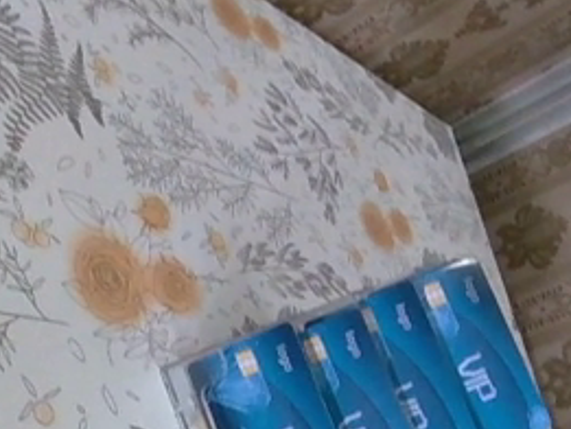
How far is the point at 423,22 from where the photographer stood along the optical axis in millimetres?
731

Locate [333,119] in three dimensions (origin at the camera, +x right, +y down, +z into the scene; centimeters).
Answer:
(3.5, -7.0, 64.1)

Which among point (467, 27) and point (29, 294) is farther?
point (467, 27)

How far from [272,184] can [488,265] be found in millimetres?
314

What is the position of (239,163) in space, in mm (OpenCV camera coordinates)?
(-28, -30, 510)

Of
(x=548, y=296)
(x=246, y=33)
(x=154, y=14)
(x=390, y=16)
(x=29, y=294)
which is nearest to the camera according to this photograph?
(x=29, y=294)

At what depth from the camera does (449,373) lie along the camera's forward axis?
1.283ft

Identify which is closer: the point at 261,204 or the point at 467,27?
the point at 261,204

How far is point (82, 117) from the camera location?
0.411 m

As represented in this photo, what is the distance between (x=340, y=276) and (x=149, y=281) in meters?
0.178

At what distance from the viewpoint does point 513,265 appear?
0.839 meters

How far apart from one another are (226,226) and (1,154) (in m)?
0.146

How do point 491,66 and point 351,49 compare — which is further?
point 491,66

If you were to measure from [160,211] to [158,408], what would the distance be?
106mm

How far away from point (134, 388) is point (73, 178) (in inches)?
3.96

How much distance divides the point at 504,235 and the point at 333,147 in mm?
305

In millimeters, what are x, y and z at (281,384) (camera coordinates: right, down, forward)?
(-2, 75, 373)

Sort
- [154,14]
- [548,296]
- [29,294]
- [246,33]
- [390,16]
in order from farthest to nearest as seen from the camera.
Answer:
[548,296] → [390,16] → [246,33] → [154,14] → [29,294]

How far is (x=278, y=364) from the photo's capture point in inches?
14.75

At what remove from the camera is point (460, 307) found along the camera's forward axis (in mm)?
405

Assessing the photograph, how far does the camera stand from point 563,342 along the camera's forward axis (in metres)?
0.783

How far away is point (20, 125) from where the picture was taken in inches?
14.76

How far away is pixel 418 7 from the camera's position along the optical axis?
71.2 centimetres
